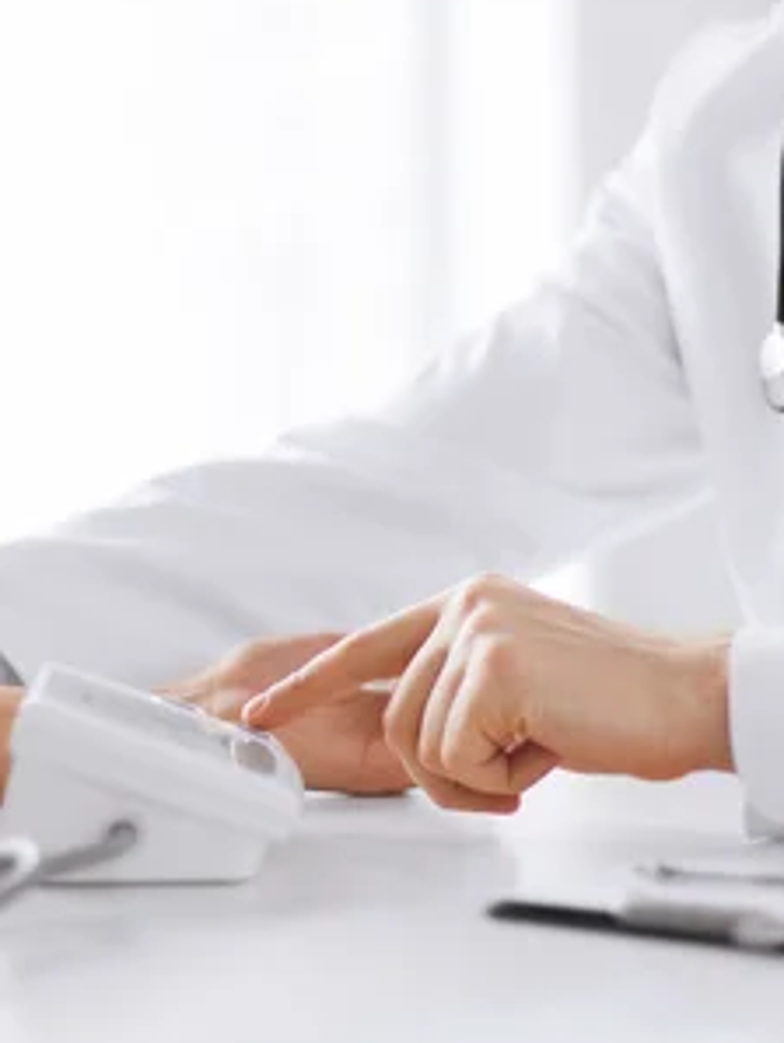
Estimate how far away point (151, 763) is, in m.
0.71
